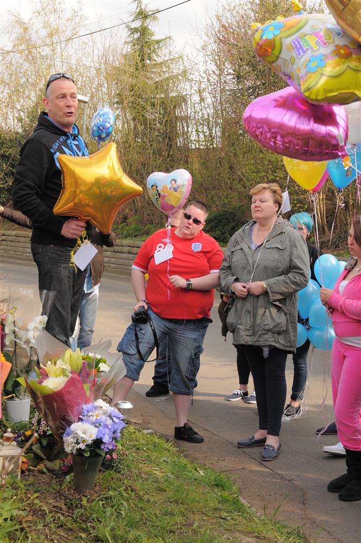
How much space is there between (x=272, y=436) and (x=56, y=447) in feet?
5.99

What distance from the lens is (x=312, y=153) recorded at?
3617mm

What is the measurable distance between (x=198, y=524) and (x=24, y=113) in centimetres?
2226

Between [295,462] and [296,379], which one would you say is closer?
[295,462]

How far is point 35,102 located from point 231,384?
18.9 meters

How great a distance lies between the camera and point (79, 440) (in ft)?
9.30

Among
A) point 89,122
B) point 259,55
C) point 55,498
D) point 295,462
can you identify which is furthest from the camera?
point 89,122

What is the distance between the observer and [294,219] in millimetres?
5707

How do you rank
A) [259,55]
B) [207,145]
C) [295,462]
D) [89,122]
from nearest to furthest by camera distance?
1. [259,55]
2. [295,462]
3. [207,145]
4. [89,122]

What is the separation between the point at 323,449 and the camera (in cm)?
437

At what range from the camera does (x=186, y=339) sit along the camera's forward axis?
448cm

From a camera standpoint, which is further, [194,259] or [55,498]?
[194,259]

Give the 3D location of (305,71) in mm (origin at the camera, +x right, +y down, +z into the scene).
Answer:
(675, -1078, 3195)

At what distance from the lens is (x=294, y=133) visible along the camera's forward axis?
353cm

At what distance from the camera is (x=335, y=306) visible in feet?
12.7

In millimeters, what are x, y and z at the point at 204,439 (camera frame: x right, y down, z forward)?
(188, 1306, 4609)

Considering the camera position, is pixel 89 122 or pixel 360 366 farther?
pixel 89 122

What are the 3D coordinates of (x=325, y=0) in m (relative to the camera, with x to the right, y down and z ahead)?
(0.76, -1.41, 3.08)

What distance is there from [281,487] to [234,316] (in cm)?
125

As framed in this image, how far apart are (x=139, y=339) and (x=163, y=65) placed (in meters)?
14.3

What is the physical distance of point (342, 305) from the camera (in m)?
3.82

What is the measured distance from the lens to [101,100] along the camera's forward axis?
18.0m

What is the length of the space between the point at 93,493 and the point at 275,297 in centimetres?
196
